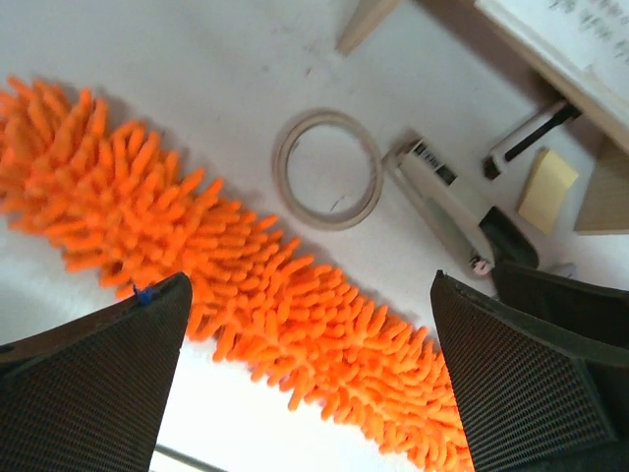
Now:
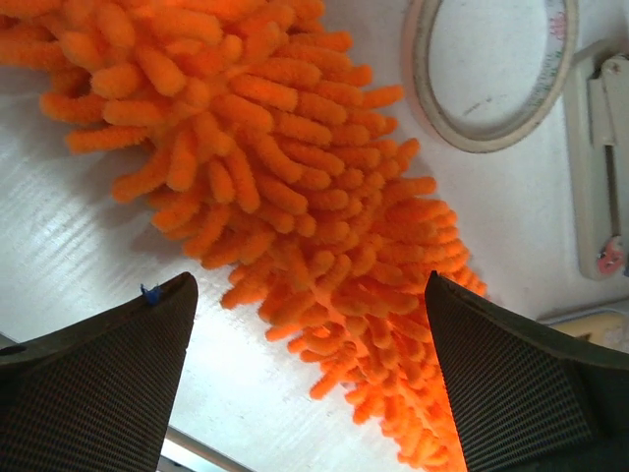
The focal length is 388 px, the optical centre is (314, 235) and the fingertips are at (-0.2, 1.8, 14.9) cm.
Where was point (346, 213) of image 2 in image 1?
[261, 288]
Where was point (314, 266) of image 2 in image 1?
[254, 322]
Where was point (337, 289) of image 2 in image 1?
[277, 332]
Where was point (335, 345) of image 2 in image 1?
[289, 368]
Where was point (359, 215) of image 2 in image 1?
[269, 287]
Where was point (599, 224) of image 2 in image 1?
[458, 246]
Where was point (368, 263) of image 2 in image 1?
[285, 311]
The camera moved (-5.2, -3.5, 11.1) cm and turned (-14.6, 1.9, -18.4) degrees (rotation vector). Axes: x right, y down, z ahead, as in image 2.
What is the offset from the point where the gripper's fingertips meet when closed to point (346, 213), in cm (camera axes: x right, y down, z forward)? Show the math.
In image 1: (261, 288)
Lens distortion: small
Without the rotation = (261, 288) rotated by (14.6, -1.9, 18.4) degrees = (250, 169)
Disparity in x = 250 - 346 = -96 px
Pixels from centre = 250 - 314 = -64 px
Depth = (focal length * move right - pixels from centre * move ahead) / disparity = (388 * (-5.2) - (-64) * 11.1) / (-96) = (-2017.6 - (-710.4)) / (-96) = -1307.2 / (-96) = 13.6 cm
Right of the camera = (x - centre x) * depth / focal length = (346 - 314) * 13.6 / 388 = 1.1 cm
Down from the camera = (y - centre y) * depth / focal length = (213 - 235) * 13.6 / 388 = -0.8 cm
From the fingertips = (right, down, depth) - fingertips = (1.1, -0.8, 13.6) - (-0.2, 1.8, 14.9) = (1.3, -2.6, -1.3) cm
Between the fingers? no
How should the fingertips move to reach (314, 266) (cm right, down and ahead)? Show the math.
In image 1: (254, 322)
Lens distortion: small
Without the rotation = (254, 322) rotated by (14.6, -1.9, 18.4) degrees = (234, 199)
Disparity in x = 234 - 314 = -80 px
Pixels from centre = 234 - 314 = -80 px
Depth = (focal length * move right - pixels from centre * move ahead) / disparity = (388 * (-5.2) - (-80) * 11.1) / (-80) = (-2017.6 - (-888)) / (-80) = -1129.6 / (-80) = 14.1 cm
Right of the camera = (x - centre x) * depth / focal length = (314 - 314) * 14.1 / 388 = 0.0 cm
Down from the camera = (y - centre y) * depth / focal length = (266 - 235) * 14.1 / 388 = 1.1 cm
From the fingertips = (right, down, depth) - fingertips = (0.0, 1.1, 14.1) - (-0.2, 1.8, 14.9) = (0.2, -0.7, -0.8) cm
Between the fingers? maybe
